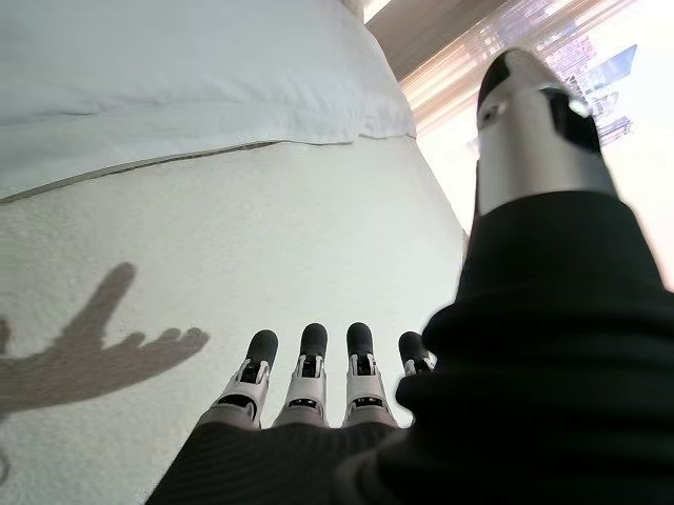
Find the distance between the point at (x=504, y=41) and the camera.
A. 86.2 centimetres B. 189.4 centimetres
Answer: B. 189.4 centimetres
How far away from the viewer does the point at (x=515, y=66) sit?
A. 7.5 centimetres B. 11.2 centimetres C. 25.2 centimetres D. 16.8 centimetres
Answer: A. 7.5 centimetres
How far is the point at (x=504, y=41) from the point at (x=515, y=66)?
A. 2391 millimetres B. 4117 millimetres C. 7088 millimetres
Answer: A. 2391 millimetres
